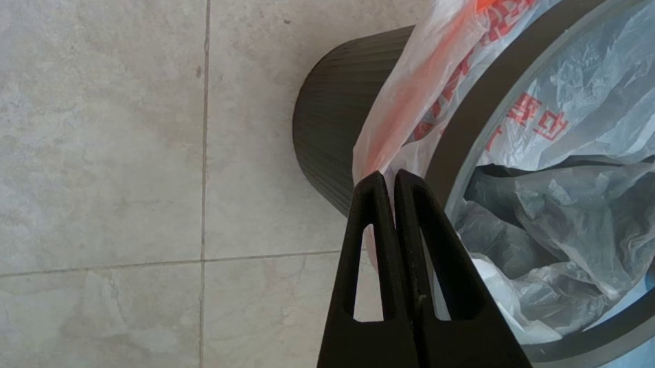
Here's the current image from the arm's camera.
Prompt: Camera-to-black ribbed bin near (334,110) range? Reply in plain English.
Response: Looking through the camera, the black ribbed bin near (334,110) is about 39.2 cm away.

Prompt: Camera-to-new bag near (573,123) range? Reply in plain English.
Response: Looking through the camera, the new bag near (573,123) is about 30.5 cm away.

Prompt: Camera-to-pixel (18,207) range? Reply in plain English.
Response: Looking through the camera, pixel (18,207) is about 41.8 cm away.

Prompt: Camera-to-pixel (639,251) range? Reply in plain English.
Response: Looking through the camera, pixel (639,251) is about 31.9 cm away.

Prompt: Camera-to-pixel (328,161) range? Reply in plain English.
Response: Looking through the camera, pixel (328,161) is about 39.7 cm away.

